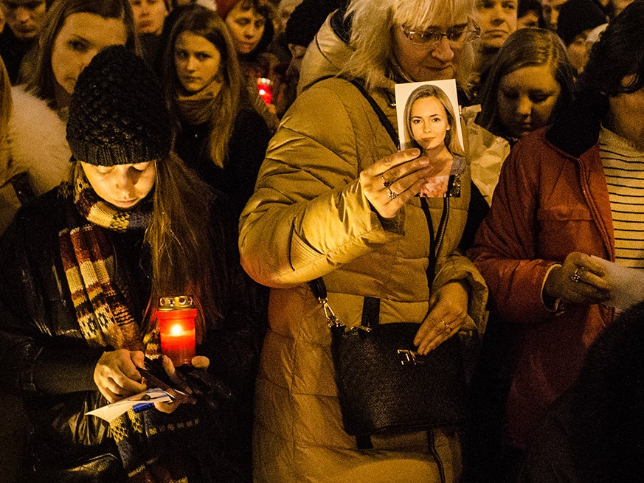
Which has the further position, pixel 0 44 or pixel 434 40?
pixel 0 44

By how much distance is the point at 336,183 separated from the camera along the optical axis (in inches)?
117

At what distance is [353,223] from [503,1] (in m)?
3.66

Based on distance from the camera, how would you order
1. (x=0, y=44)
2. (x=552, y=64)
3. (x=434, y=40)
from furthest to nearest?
(x=0, y=44)
(x=552, y=64)
(x=434, y=40)

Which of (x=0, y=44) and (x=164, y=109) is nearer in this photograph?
(x=164, y=109)

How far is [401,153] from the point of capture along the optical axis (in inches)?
103

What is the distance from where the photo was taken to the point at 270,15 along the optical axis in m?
7.81

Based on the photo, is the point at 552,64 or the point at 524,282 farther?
the point at 552,64

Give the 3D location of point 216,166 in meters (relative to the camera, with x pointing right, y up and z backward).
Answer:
(-0.38, 0.28, -4.49)

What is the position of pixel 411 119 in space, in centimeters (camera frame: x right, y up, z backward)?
(20, 27, -268)

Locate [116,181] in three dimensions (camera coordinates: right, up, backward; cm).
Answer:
(-52, 16, -320)

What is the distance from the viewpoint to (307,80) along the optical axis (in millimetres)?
3224

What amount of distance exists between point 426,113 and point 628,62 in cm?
93

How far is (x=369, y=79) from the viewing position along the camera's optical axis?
9.92 feet

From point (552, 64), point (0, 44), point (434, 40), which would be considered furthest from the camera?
point (0, 44)

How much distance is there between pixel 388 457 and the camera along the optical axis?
312cm

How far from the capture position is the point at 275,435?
3180 mm

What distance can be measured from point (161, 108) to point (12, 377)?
2.59 feet

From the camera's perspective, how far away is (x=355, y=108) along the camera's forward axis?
9.94ft

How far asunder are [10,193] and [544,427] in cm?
180

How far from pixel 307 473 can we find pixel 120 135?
987mm

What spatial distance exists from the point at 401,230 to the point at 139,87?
821 mm

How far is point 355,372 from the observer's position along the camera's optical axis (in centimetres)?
301
